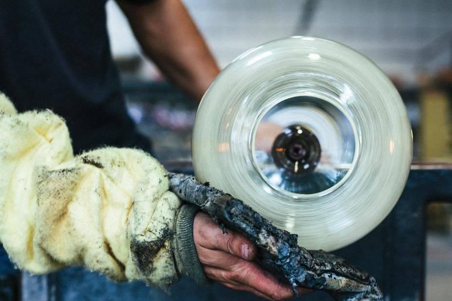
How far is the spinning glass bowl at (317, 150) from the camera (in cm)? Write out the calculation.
Opposite edges: (216, 78), (400, 196)
Physical size: about 23.4 cm
Size in the image = sqrt((400 - 216)^2 + (196 - 78)^2) = 219 px
Focal length: about 1310 px
Depth = focal length * physical size / size in the image = 1310 * 23.4 / 219 = 140.0 cm
